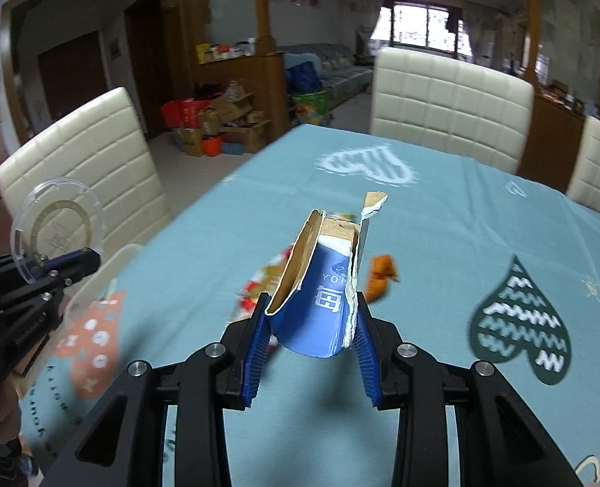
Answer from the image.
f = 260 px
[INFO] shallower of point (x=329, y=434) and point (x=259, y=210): point (x=329, y=434)
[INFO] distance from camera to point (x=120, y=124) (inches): 18.4
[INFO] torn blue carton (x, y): (x=316, y=303)
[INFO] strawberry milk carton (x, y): no strawberry milk carton in this image
